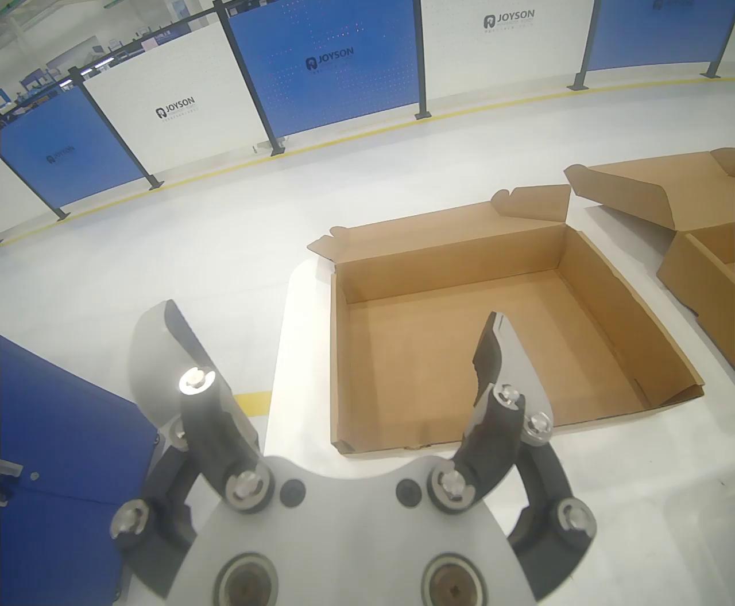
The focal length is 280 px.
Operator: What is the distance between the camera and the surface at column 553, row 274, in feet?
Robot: 1.2 feet
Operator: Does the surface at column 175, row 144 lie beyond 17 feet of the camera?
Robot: no
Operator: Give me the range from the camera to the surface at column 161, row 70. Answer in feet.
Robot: 7.3 feet
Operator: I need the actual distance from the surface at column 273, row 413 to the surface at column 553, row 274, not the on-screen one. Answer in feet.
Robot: 1.4 feet
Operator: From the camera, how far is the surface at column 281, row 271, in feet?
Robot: 5.4 feet
